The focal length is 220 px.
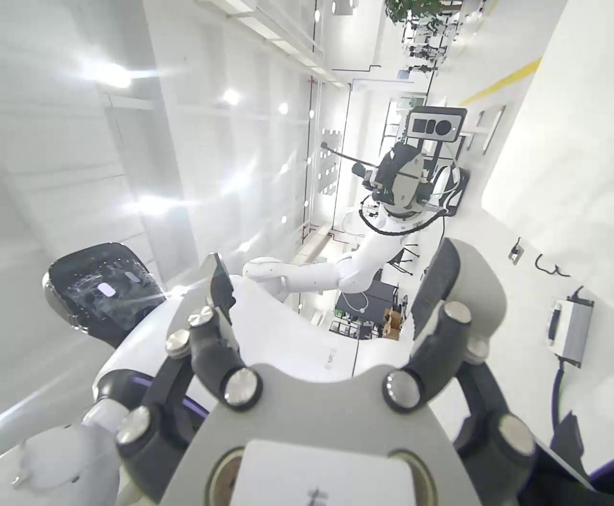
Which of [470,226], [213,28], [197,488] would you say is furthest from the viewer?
[213,28]

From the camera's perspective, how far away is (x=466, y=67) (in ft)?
12.58

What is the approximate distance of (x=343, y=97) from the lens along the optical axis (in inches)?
305.64

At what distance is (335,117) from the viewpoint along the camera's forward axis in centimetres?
800.9

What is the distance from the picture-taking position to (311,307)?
21.697 ft

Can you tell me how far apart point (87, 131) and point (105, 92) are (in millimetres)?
680

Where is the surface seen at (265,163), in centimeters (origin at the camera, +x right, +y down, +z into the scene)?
(-179.9, -219.2, 640.1)

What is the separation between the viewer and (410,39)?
18.496 feet

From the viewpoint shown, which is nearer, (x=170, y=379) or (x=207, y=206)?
(x=170, y=379)

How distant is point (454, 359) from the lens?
66 mm

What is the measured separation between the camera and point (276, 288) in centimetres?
59.1

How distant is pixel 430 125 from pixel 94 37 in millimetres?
5367

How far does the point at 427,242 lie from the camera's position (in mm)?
3838

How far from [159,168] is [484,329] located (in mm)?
5513

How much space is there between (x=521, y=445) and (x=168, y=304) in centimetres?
49.5

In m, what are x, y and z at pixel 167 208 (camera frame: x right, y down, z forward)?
(-3.333, -0.599, 4.505)

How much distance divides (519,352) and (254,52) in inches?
289.59

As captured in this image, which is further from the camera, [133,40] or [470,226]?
[133,40]

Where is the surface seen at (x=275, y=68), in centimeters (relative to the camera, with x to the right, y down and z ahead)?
(-142.6, -476.0, 605.1)

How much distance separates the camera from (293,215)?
803.3 cm

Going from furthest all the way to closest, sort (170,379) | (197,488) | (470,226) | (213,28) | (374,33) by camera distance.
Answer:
(374,33)
(213,28)
(470,226)
(170,379)
(197,488)

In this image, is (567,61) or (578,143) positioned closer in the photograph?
(578,143)

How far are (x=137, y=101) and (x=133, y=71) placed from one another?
17.31 inches
